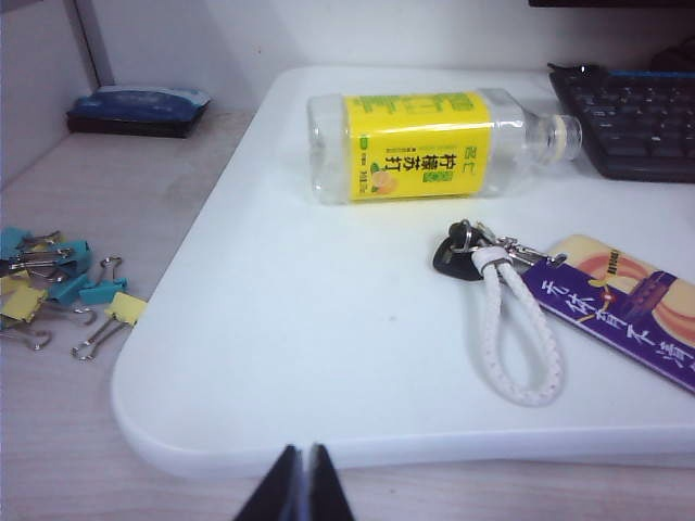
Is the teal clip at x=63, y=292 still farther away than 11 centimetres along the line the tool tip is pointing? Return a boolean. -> True
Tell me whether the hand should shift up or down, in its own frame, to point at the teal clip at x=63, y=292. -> Down.
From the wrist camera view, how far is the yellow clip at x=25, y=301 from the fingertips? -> Around 29.2 centimetres.
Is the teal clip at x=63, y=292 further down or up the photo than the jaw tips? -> Up.
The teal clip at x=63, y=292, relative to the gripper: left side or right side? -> Left.
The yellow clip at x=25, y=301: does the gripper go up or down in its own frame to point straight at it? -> Down.
